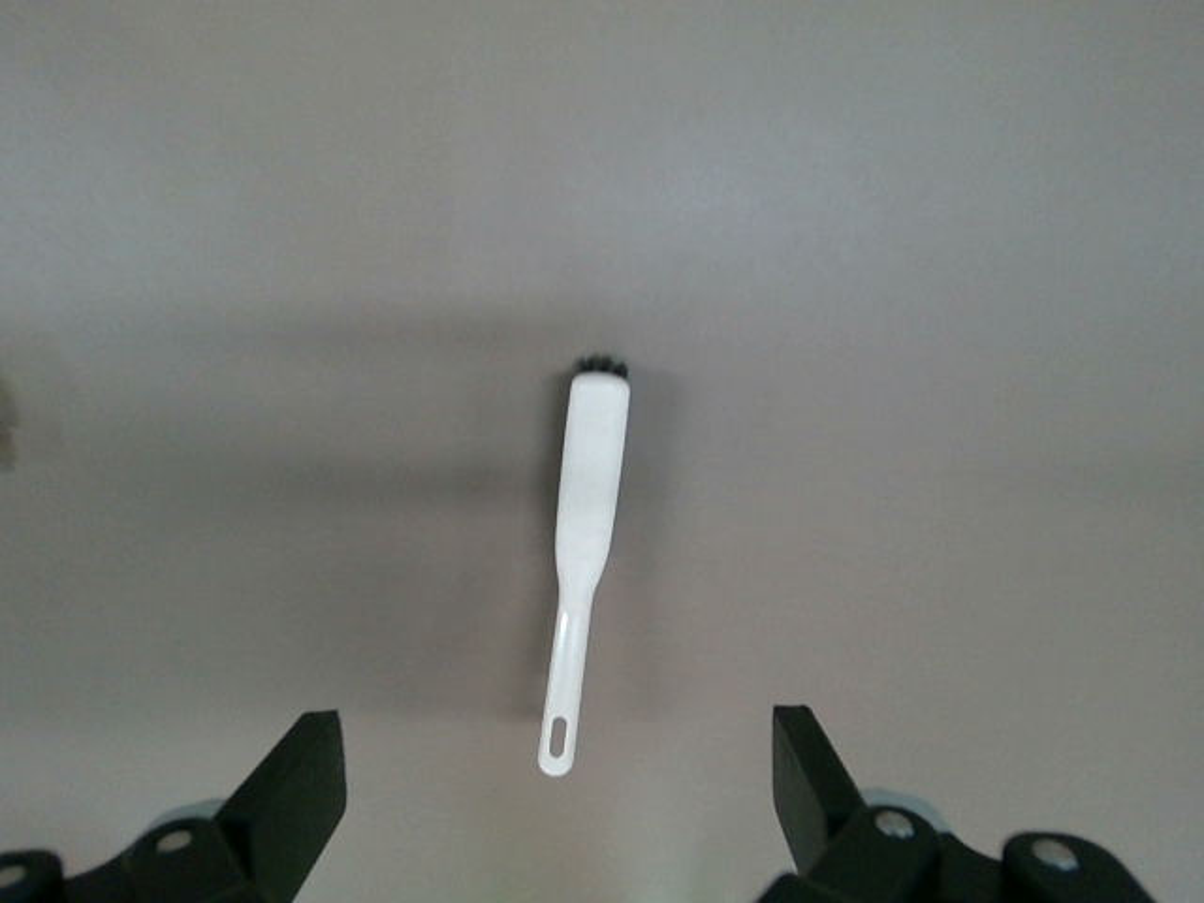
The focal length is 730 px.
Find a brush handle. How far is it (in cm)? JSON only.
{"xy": [561, 710], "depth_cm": 49.8}
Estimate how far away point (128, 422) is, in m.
0.521
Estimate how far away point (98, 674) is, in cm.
57.4
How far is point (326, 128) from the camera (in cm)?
47.0
